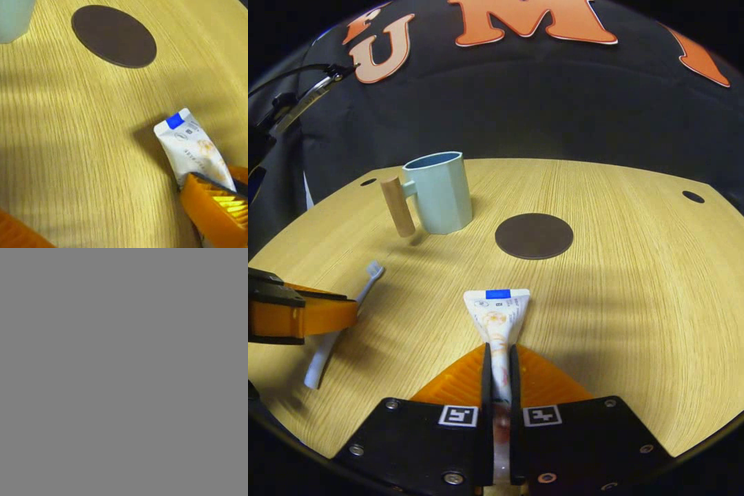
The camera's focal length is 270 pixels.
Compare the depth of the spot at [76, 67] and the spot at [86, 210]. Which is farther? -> spot at [76, 67]
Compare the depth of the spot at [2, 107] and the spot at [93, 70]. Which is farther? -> spot at [93, 70]
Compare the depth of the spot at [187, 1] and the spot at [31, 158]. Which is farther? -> spot at [187, 1]
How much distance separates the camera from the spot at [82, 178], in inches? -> 8
